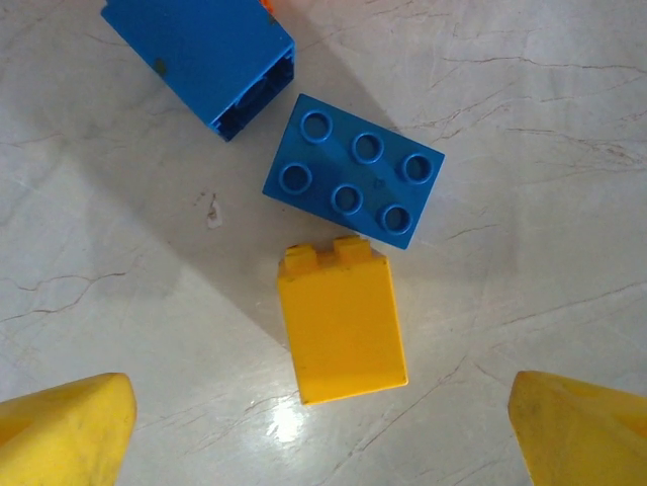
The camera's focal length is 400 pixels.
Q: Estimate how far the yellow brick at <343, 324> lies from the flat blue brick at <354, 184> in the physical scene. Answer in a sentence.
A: It comes to 4.1cm.
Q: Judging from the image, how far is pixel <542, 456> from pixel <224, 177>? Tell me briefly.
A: Roughly 11.6cm in a straight line.
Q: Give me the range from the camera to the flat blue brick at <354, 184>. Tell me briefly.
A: Close to 11.8cm.
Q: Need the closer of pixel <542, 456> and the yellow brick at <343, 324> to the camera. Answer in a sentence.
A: Pretty sure it's pixel <542, 456>.
